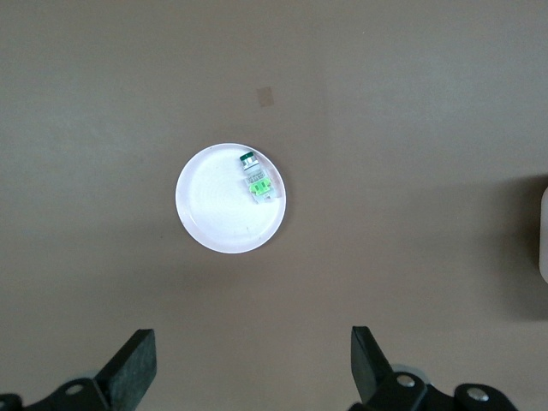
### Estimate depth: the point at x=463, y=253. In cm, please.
It's 56.5 cm away.

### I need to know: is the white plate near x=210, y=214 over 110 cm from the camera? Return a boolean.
false

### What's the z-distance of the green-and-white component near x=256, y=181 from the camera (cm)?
53.2 cm, roughly.

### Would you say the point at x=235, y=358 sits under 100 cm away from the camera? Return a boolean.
true

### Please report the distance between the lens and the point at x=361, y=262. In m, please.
Close to 0.575 m.

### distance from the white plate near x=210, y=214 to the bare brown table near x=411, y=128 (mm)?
It's about 362 mm.

